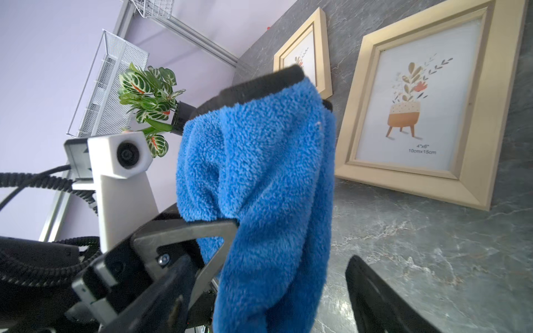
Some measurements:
left-right and up-down from the tool axis to the blue plush cloth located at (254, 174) - left: 1.1 cm / up: 4.3 cm
fingers to the blue plush cloth forward along the tool axis - 1.7 cm
